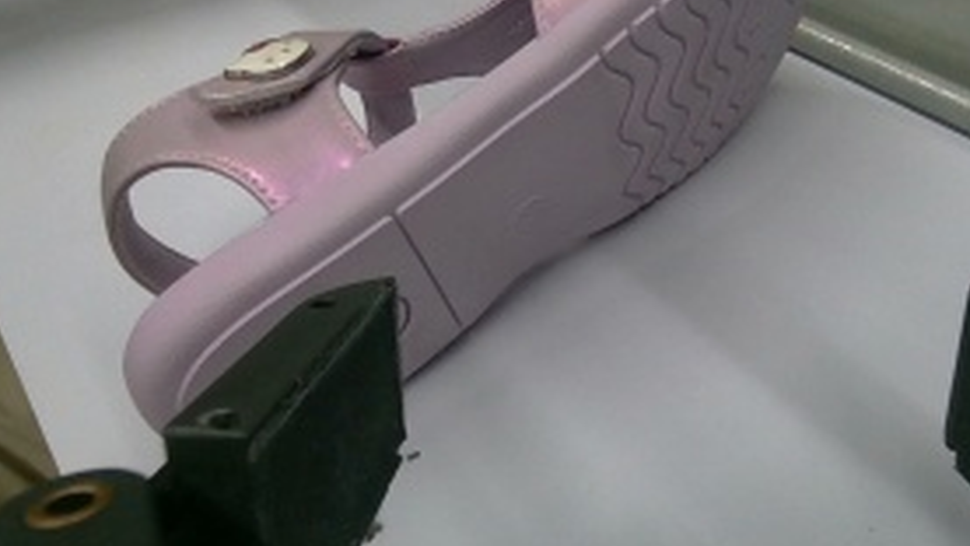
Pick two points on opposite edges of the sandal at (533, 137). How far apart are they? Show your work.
Physical span ≈ 16.3 cm
Endpoints: (138, 279), (784, 48)
Apparent span = √((784 - 138)² + (279 - 48)²) = 686 px
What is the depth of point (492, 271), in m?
0.16
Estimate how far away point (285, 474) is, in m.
0.07
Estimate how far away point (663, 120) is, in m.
0.17
